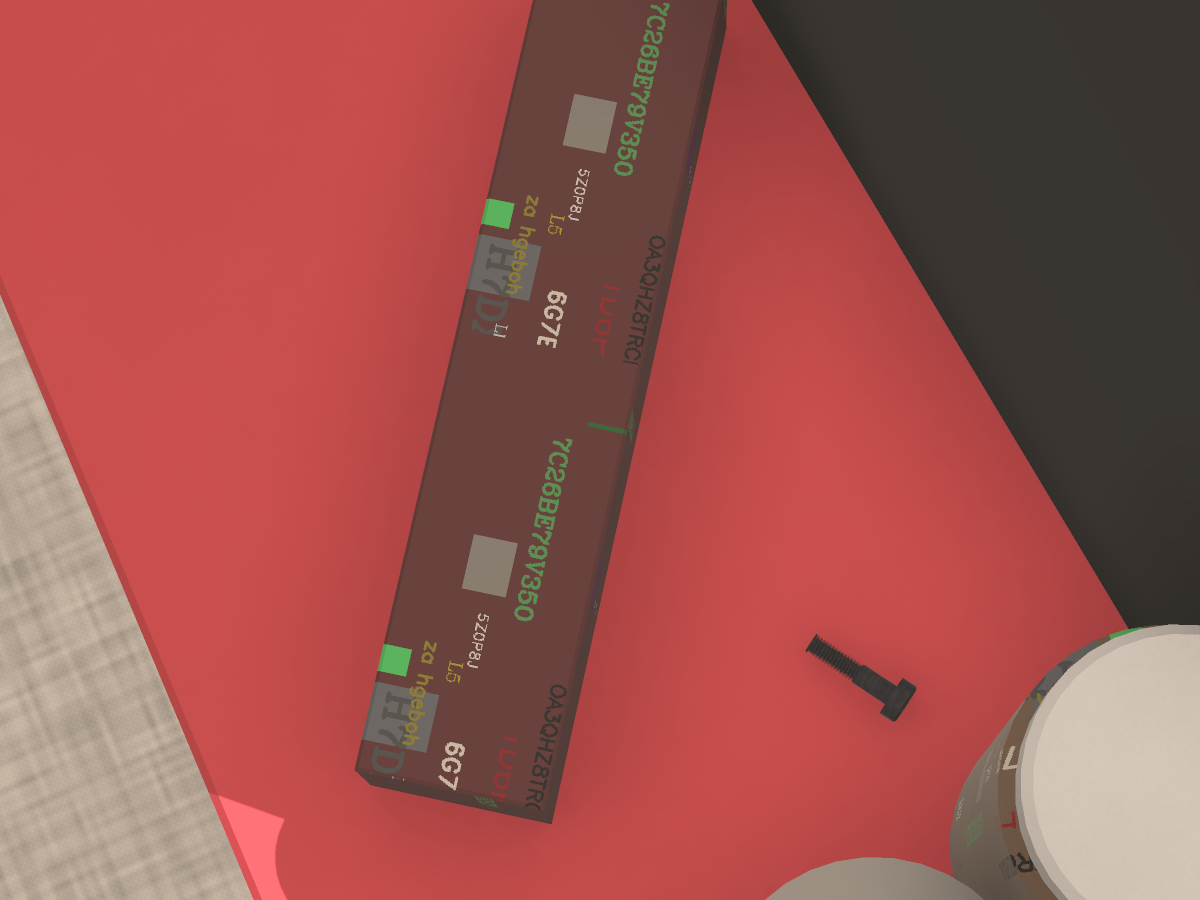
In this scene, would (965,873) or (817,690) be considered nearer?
(965,873)

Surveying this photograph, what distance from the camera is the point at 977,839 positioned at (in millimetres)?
644

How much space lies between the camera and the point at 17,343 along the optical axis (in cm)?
137.3

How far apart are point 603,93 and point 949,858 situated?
18.7cm

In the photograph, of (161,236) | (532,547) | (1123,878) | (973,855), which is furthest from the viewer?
(161,236)

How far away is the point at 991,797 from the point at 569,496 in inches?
5.36

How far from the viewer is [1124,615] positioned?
0.726 m

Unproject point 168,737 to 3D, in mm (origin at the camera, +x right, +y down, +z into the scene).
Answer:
(-178, 118, 1338)

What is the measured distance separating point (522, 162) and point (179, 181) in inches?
3.54

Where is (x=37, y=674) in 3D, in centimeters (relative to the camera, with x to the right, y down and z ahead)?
(-23.3, 9.3, 134.5)

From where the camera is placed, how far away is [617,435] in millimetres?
706

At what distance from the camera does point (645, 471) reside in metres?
0.741

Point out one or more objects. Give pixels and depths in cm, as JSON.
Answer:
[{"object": "bolt", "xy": [866, 679], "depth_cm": 72.3}]

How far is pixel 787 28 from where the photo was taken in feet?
2.425

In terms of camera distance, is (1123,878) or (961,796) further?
(961,796)

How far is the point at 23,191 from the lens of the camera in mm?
759

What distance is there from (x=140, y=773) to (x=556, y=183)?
0.671 metres

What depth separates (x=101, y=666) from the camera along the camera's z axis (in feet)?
4.412
